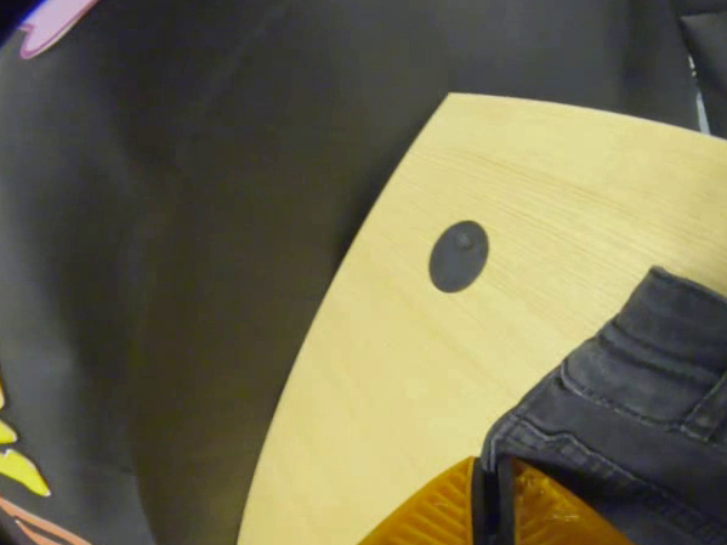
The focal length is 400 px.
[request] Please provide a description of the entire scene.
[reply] A light wooden tabletop with a curved edge and a dark oval fitting holds a piece of dark, stitched fabric resembling denim, with the orange ridged fingers of a gripper beside it at the bottom. Beyond the table is a large, smooth black surface, with pink, yellow and orange shapes partly visible at the left side of the picture.
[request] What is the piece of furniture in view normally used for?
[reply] Supporting objects on its flat top.
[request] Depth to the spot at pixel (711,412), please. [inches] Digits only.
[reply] 3.6
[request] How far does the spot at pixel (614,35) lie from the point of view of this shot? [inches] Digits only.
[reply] 11.8
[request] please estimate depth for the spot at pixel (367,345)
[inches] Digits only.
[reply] 12.9
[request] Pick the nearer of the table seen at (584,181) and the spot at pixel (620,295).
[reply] spot at pixel (620,295)
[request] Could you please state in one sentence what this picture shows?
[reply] The picture shows an orange gripper at a dark, stitched cloth item lying on a pale wooden tabletop, against a mostly black background.
